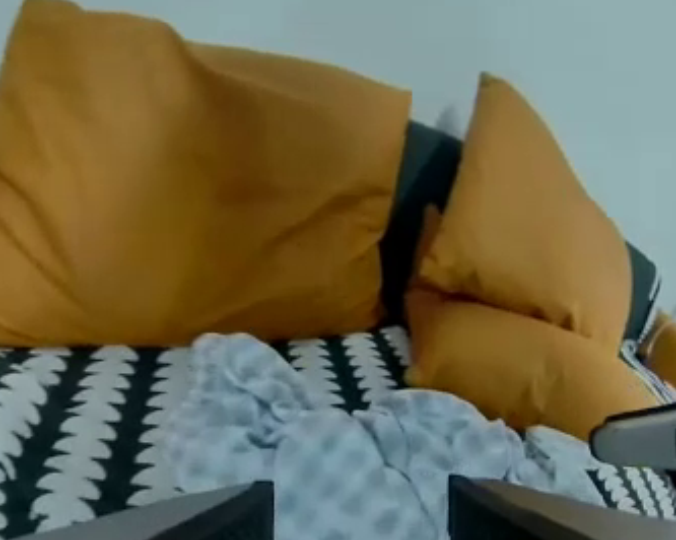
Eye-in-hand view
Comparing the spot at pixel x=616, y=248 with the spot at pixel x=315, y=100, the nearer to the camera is the spot at pixel x=315, y=100.
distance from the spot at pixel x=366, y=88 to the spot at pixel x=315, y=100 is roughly 9.3 centimeters
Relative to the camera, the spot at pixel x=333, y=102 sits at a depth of 33.6 centimeters.
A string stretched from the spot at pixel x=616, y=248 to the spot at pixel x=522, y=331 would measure 39.7 centimeters.
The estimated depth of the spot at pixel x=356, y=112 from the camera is 35.4 centimeters.
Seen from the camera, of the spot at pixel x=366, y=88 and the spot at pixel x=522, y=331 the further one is the spot at pixel x=366, y=88.
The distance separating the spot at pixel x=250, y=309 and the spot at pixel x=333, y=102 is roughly 24.3 centimeters.
